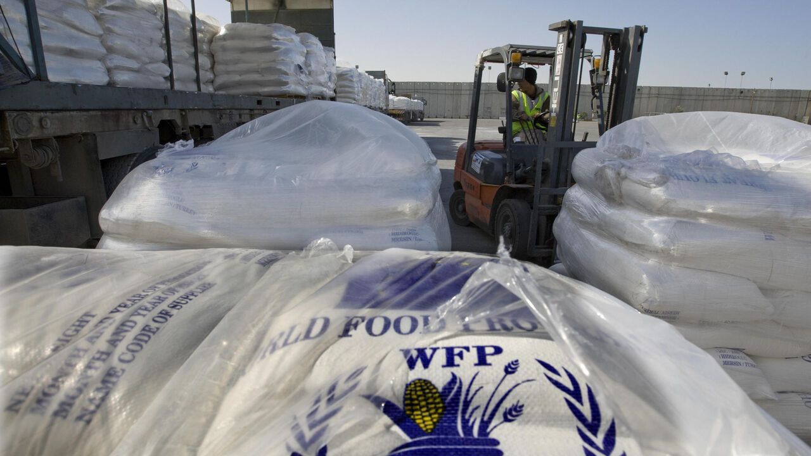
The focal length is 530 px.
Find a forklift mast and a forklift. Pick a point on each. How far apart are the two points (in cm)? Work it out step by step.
Forklift mast: pixel (566, 115), depth ≈ 482.7 cm
Forklift: pixel (543, 166), depth ≈ 493.7 cm
Gap across the image ≈ 49.1 cm
Depth gap = 493.7 - 482.7 = 11.0 cm
Distance = sqrt(gap across the image^2 + depth gap^2) = sqrt(49.1^2 + 11.0^2) = 50.3 cm
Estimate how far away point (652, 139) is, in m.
2.791
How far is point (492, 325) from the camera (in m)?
1.769
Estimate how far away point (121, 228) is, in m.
2.602
